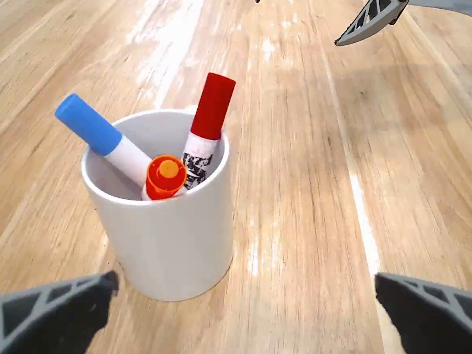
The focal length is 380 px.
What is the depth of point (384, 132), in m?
0.387
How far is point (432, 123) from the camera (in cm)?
40.0
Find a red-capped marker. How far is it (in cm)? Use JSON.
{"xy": [207, 126], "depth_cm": 19.4}
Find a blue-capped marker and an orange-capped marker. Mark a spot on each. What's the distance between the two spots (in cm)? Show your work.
Blue-capped marker: pixel (84, 121), depth ≈ 18.5 cm
Orange-capped marker: pixel (165, 175), depth ≈ 19.9 cm
Gap in the image plane ≈ 4.6 cm
Depth gap = 19.9 − 18.5 = 1.4 cm
Distance = √(gap in the image plane² + depth gap²) = √(4.6² + 1.4²) = 4.8 cm
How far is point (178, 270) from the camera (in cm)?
22.7
